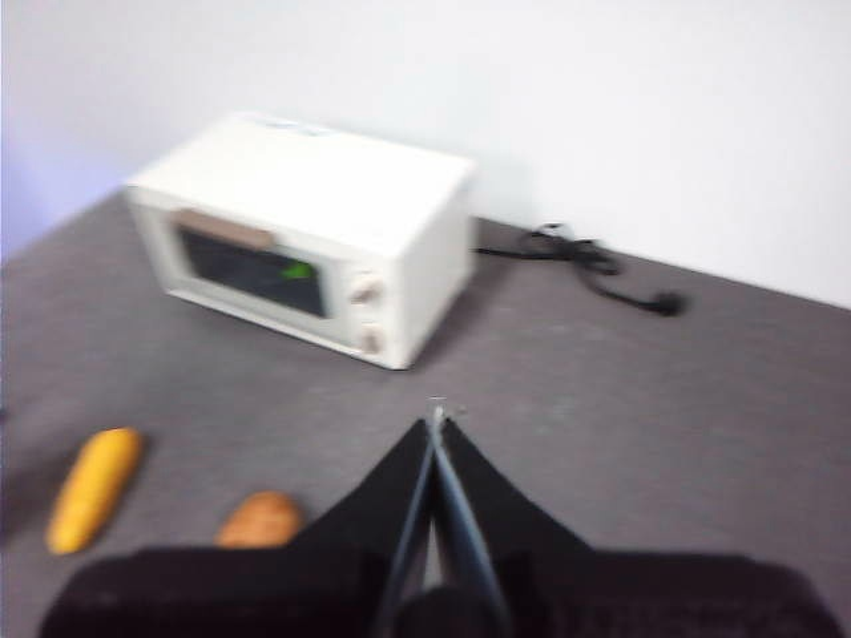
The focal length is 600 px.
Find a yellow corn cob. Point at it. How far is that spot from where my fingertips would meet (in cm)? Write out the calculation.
Where the fingertips would meet: at (435, 432), depth: about 13.4 cm
Yellow corn cob: at (108, 459), depth: about 62.3 cm
Ahead = object depth - fingertip depth = 62.3 - 13.4 = 48.9 cm
Right of the fingertips: about -33.9 cm
Down from the fingertips: about 12.1 cm
Total distance = sqrt(ahead^2 + right^2 + down^2) = sqrt(48.9^2 + (-33.9)^2 + 12.1^2) = 60.7 cm
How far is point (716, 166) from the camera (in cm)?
77.0
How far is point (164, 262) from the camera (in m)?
0.787
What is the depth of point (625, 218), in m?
0.876
